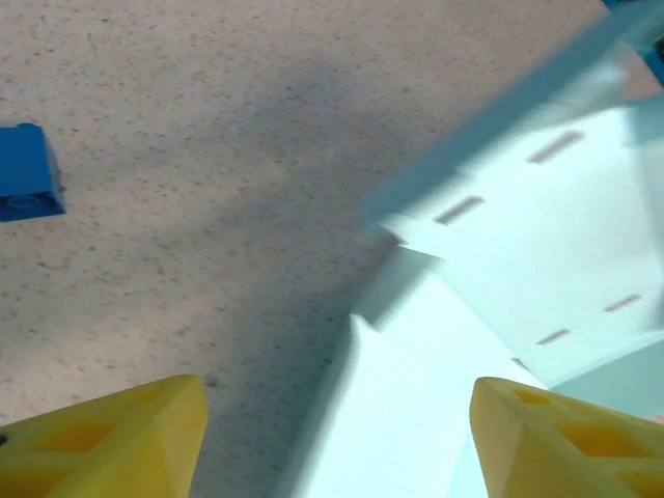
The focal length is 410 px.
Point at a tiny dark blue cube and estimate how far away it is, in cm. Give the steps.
Location: (26, 187)
Opposite edges: (20, 123), (33, 218)
Size in pixels = √((33 - 20)² + (218 - 123)²) = 96 px
Actual size ≈ 5.0 cm
Depth = focal length × actual size / size in pixels = 410 × 5.0 / 96 = 21.4 cm
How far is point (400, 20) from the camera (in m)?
0.387
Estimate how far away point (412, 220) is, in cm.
17.7
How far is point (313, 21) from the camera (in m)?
0.346
